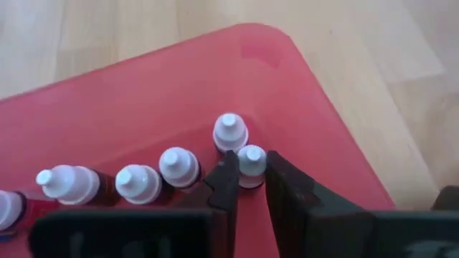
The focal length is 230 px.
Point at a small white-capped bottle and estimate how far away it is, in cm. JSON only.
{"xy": [251, 154], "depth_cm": 9.6}
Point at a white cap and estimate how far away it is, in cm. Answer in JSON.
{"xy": [230, 128], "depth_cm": 10.2}
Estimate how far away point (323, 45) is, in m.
0.18
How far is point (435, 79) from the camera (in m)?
0.16
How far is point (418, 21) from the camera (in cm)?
18.4
